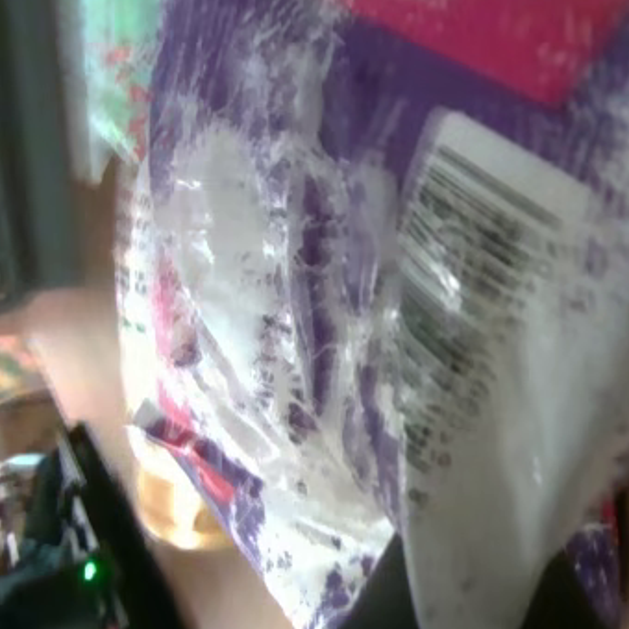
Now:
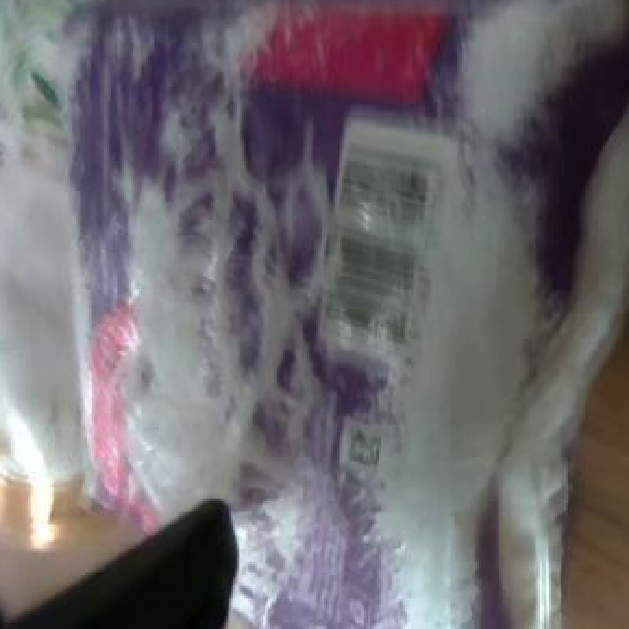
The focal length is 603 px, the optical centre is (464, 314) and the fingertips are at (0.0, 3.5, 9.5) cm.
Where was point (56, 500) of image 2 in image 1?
[200, 511]
